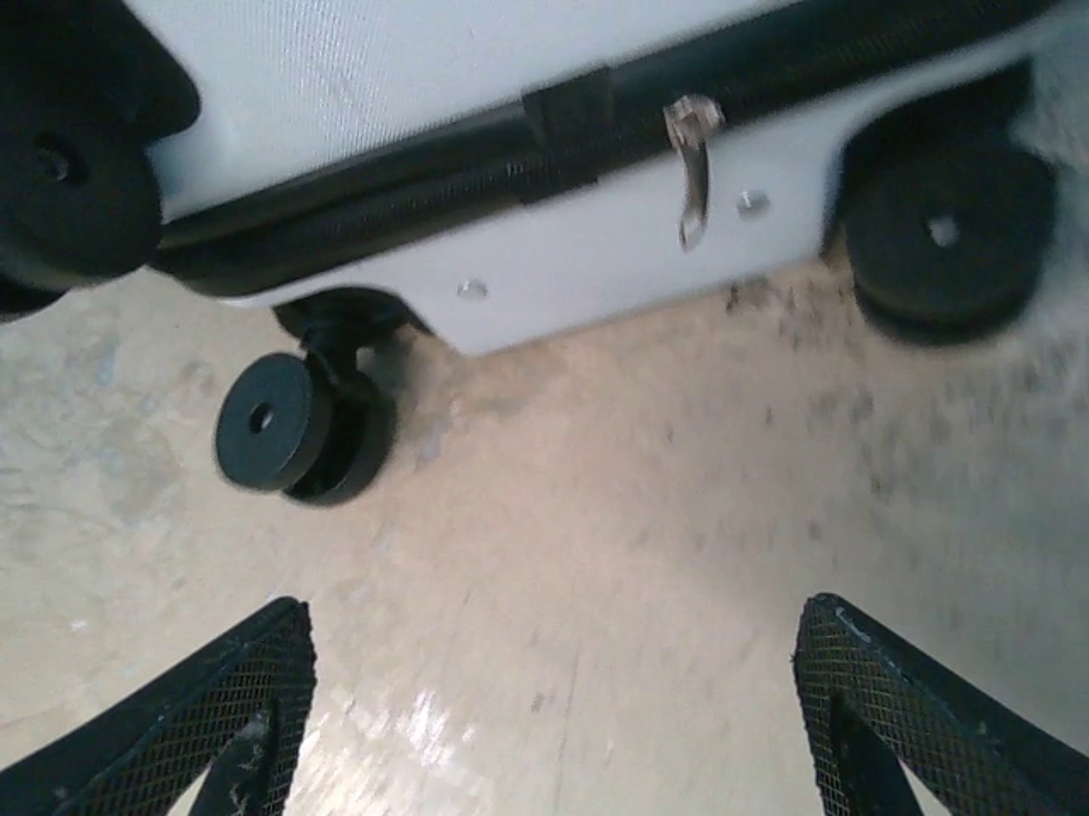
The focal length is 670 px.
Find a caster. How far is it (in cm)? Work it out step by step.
Pixel: (281, 425)
Edges: (216, 428), (393, 428)
Apparent size = 393 - 216 = 177 px
Real size ≈ 7.2 cm
Distance = focal length * real size / apparent size = 670 * 7.2 / 177 = 27.3 cm
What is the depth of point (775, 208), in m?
0.221
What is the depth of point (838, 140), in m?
0.195
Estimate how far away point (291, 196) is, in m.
0.188
